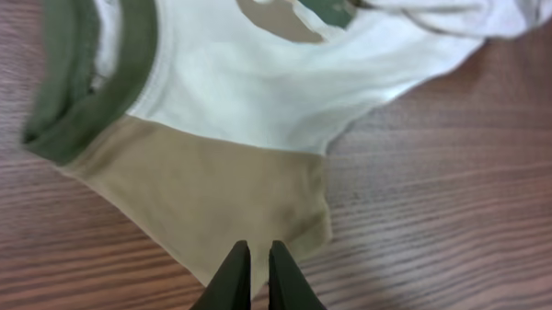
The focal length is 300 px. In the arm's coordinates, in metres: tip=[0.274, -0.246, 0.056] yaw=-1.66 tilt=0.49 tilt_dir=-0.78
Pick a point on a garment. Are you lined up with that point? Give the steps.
Garment: pixel (212, 78)
Spot straight below the gripper: (218, 201)
Error right in the picture: about -0.004 m
Error up in the picture: about 0.064 m
Picture right, in the arm's axes = (cos(yaw), sin(yaw)) = (cos(-1.66), sin(-1.66)) = (-0.089, -0.996)
Picture up, in the arm's axes = (-sin(yaw), cos(yaw)) = (0.996, -0.089)
Move = error right * picture right + error up * picture up = -0.004 * (-0.089, -0.996) + 0.064 * (0.996, -0.089) = (0.064, -0.002) m
Target = tip + move = (0.274, -0.246) + (0.064, -0.002) = (0.338, -0.248) m
Distance to move = sqrt(0.064^2 + (-0.002)^2) = 0.064 m
Lined up (within 0.02 m)? 0.064 >= 0.02, so no
